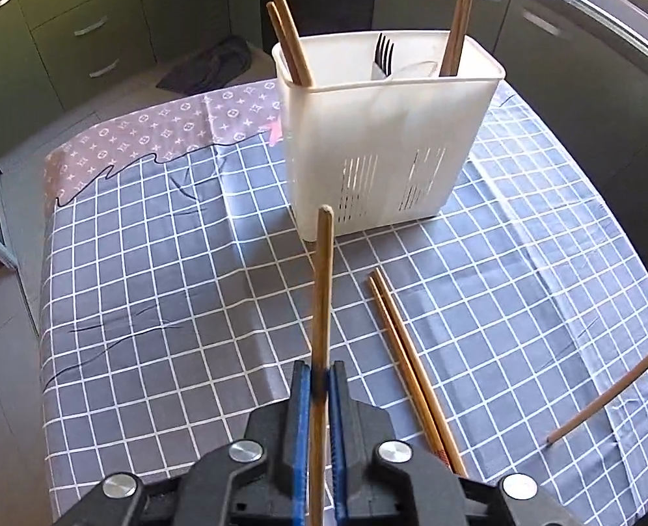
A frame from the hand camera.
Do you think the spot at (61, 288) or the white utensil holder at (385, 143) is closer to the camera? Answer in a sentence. Depth-wise, of the spot at (61, 288) and the white utensil holder at (385, 143), the nearer is the white utensil holder at (385, 143).
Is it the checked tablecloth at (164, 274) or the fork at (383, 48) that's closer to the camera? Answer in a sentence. For the checked tablecloth at (164, 274) versus the fork at (383, 48), closer to the camera is the fork.
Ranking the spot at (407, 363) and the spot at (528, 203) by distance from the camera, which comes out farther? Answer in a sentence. As for the spot at (407, 363) and the spot at (528, 203), the farther away is the spot at (528, 203).
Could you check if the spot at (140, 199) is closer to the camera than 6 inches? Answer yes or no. no
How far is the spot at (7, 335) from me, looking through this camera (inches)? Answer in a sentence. The camera is separated from the spot at (7, 335) by 39 inches.
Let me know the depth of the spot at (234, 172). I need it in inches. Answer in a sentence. Looking through the camera, the spot at (234, 172) is about 15 inches away.
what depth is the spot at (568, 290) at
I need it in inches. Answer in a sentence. The depth of the spot at (568, 290) is 13 inches.
